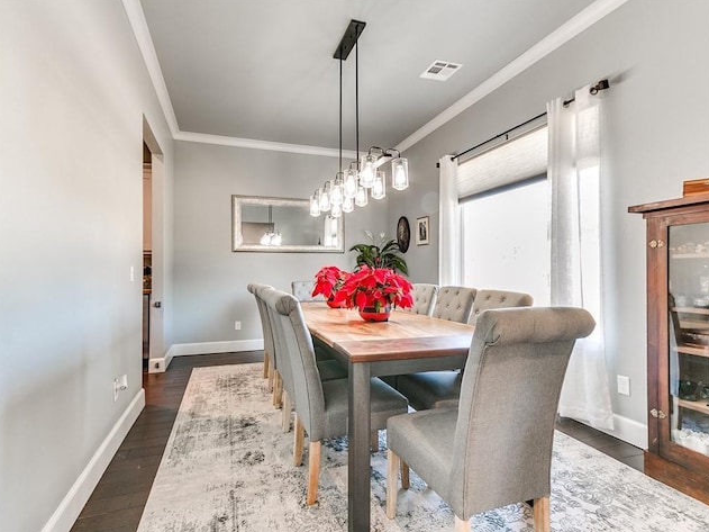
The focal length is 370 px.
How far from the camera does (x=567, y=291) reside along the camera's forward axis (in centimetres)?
249

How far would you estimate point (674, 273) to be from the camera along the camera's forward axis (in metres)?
1.77

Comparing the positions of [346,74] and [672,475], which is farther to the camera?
[346,74]

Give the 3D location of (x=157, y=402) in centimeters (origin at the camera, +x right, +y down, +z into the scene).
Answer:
(-158, 109, 293)

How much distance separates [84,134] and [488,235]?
3.23 metres

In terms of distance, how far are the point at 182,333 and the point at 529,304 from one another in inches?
161

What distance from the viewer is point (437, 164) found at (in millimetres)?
4206

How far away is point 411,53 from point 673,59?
165 centimetres

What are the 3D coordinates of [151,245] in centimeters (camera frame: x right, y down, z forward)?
(-235, -23, 423)

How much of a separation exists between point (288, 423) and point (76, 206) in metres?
1.67

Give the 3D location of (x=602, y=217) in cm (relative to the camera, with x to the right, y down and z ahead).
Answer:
(162, -32, 239)

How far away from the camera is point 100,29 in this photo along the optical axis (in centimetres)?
191

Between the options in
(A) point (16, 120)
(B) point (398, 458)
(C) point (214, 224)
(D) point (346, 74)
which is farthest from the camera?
(C) point (214, 224)

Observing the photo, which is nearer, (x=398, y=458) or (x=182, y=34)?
(x=398, y=458)

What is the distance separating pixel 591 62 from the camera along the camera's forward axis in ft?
8.09

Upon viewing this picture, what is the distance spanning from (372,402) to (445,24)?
251 cm

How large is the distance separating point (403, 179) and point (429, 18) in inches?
43.2

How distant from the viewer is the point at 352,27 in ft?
8.31

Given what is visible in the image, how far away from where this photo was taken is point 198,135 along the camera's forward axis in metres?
4.63

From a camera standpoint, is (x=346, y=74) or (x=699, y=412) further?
(x=346, y=74)

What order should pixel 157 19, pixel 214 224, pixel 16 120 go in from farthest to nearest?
pixel 214 224
pixel 157 19
pixel 16 120

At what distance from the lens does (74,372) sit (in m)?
1.62

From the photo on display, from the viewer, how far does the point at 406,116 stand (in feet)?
13.5
